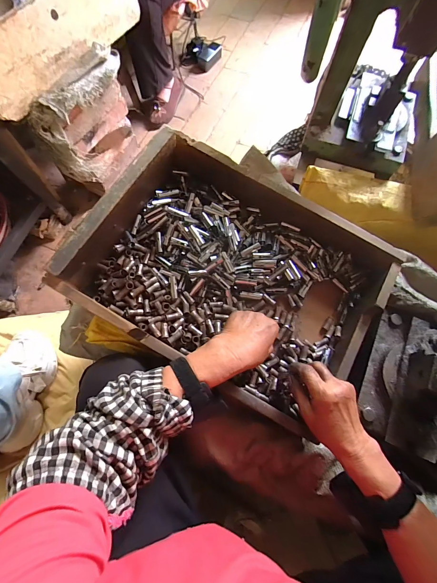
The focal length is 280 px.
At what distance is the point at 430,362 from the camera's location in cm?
38.9

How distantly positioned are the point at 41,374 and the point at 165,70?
3.734ft

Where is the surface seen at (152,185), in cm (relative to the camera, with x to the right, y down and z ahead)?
(-11.7, -18.8, 49.8)

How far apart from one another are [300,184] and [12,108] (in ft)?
2.24

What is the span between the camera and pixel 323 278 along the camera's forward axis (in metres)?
0.51

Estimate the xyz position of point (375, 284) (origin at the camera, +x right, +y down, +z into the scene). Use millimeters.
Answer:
(261, -12, 465)

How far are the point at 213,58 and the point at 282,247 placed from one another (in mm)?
1197

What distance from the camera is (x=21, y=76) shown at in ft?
2.07

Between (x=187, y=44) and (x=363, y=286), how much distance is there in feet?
4.34

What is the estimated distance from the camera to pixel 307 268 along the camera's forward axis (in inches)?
19.60

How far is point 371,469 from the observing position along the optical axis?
34.0 cm

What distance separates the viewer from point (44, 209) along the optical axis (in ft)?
2.90

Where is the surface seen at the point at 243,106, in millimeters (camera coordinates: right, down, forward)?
(105, -792, 1203)

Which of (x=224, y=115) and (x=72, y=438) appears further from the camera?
(x=224, y=115)

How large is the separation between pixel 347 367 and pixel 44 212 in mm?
988

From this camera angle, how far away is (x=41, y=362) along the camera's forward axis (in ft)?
2.08

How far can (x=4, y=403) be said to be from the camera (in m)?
0.53

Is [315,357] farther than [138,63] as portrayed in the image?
No

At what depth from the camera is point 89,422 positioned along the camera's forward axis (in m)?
0.31

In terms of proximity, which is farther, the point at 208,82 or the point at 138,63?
the point at 208,82

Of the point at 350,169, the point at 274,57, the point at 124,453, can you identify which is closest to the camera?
the point at 124,453

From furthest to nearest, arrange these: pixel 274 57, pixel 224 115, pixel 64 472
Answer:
pixel 274 57 → pixel 224 115 → pixel 64 472

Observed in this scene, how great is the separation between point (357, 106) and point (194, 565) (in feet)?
2.69
